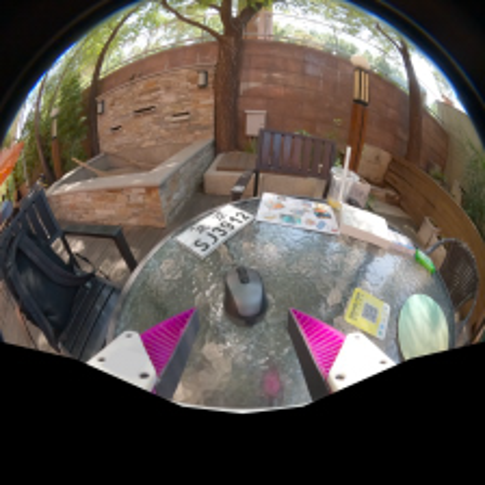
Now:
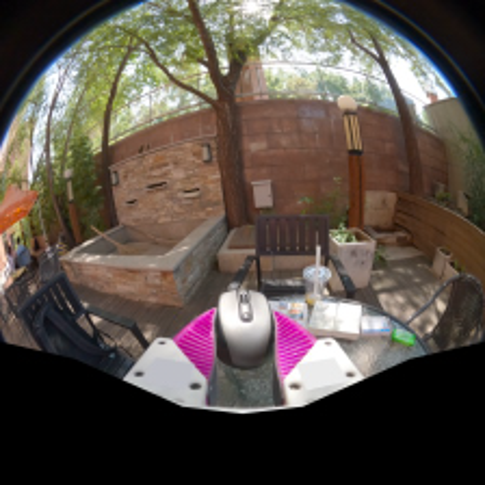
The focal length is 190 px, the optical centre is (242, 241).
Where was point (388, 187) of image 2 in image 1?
[384, 146]
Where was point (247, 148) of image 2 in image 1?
[246, 79]
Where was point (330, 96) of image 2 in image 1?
[340, 53]
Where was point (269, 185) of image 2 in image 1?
[264, 115]
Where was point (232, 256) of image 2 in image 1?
[220, 178]
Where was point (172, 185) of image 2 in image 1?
[160, 109]
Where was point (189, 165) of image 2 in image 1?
[182, 90]
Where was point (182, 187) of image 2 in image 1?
[172, 111]
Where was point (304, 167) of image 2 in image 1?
[302, 106]
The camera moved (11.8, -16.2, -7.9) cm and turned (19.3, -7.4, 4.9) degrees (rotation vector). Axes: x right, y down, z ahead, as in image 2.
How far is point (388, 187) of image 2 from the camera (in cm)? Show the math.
Same point in image 1: (384, 146)
Lens distortion: too large to triangulate
Depth by eye: about 277.2 cm
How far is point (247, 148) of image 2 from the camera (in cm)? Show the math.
Same point in image 1: (246, 79)
Lens distortion: too large to triangulate
Depth by eye: about 305.1 cm
